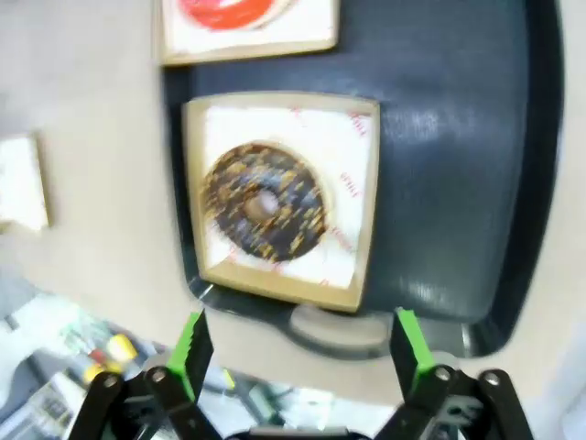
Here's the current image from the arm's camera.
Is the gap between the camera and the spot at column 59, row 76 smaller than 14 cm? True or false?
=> false
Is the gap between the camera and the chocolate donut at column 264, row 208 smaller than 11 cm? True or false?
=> false
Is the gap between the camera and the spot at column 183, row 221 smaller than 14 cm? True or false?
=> false
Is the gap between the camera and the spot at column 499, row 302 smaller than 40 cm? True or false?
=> true
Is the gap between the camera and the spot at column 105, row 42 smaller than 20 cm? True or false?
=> false
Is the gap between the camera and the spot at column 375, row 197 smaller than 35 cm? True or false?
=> true
